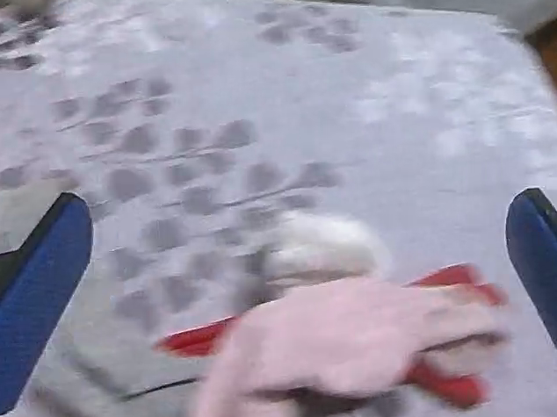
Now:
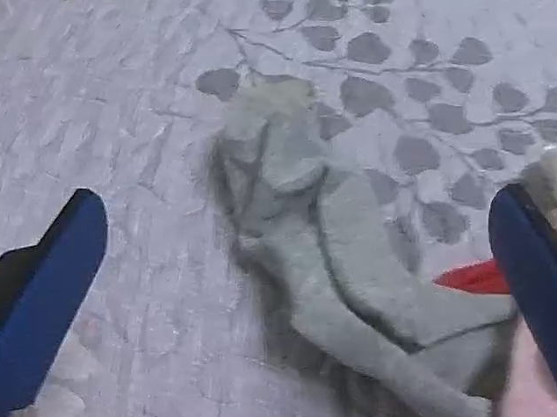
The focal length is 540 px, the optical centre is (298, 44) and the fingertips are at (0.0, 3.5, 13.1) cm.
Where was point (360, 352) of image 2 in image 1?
[71, 398]
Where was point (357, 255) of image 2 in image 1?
[82, 322]
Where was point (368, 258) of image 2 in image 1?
[92, 325]
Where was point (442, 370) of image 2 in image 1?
[145, 415]
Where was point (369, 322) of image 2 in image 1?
[87, 375]
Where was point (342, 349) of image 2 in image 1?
[63, 393]
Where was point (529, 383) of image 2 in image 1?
out of view
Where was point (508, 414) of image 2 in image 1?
out of view
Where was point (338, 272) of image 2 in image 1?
[68, 336]
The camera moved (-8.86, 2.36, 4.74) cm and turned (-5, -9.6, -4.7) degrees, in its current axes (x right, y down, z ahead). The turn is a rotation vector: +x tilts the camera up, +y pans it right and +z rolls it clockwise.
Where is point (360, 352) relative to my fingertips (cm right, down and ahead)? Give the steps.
Match in image 1: (71, 398)
Lens distortion: too large to triangulate
Depth ≈ 14.4 cm
Right of the camera ≈ 1.9 cm
Down from the camera ≈ 9.4 cm
Offset = (right, down, depth) - fingertips = (1.9, 9.4, 14.4) - (0.0, 3.5, 13.1) = (1.9, 5.9, 1.3) cm
If I closed now, would that point be between the fingertips? no
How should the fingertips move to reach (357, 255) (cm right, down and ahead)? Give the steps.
Match in image 1: (82, 322)
Lens distortion: too large to triangulate
Depth ≈ 17.1 cm
Right of the camera ≈ 2.0 cm
Down from the camera ≈ 7.1 cm
Offset = (right, down, depth) - fingertips = (2.0, 7.1, 17.1) - (0.0, 3.5, 13.1) = (2.0, 3.6, 4.0) cm
If I closed now, would that point be between the fingertips? no
